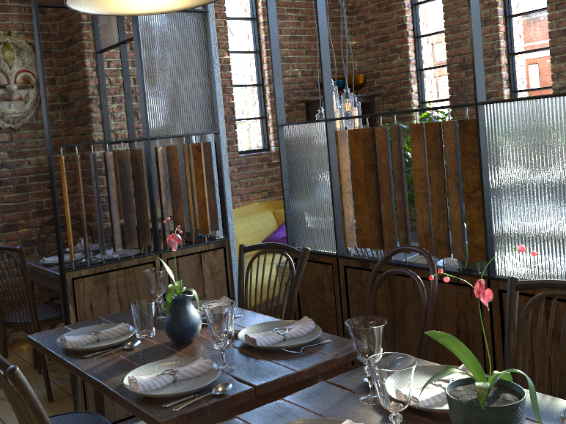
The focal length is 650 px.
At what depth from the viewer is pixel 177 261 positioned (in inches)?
133

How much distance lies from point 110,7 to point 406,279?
152cm

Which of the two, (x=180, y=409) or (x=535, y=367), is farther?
(x=535, y=367)

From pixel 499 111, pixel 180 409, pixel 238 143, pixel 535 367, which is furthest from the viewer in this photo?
pixel 238 143

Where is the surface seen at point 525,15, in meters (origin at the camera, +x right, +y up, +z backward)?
(1.95, 1.61, -5.39)

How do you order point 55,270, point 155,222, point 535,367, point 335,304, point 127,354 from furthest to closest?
1. point 55,270
2. point 155,222
3. point 335,304
4. point 127,354
5. point 535,367

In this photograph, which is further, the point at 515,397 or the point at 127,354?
the point at 127,354

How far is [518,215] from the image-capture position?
222 cm

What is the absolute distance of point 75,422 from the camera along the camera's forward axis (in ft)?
7.34

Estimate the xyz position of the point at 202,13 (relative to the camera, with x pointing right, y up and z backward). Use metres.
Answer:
(-0.44, 1.08, -3.43)

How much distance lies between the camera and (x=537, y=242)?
2.19 meters

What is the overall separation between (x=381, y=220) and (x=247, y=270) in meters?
0.62

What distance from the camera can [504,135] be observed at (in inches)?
87.1

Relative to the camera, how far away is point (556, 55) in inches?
201

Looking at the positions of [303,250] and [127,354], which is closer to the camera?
[127,354]

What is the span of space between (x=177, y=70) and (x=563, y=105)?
6.42 feet

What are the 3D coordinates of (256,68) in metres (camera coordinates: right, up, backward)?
(-0.25, 1.35, -6.02)

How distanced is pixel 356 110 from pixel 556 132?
237 centimetres

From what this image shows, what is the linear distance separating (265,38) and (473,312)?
4.13 metres

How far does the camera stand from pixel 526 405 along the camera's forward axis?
5.08ft

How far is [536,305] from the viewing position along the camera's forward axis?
2.21 metres

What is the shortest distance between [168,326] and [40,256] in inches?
92.5

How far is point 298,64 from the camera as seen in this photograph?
243 inches
